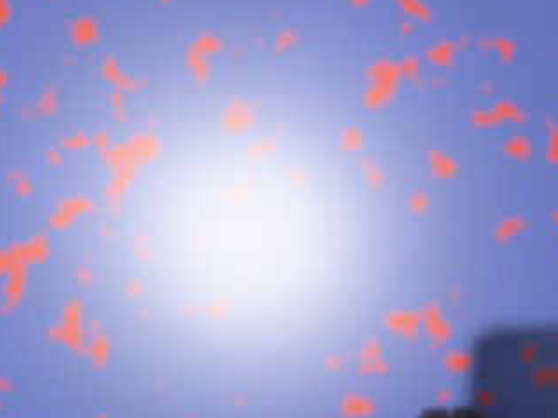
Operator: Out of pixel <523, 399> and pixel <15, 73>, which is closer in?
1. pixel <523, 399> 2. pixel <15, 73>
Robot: 1
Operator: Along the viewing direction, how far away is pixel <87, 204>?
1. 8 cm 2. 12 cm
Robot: 2
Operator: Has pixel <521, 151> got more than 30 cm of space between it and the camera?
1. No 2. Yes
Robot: 1
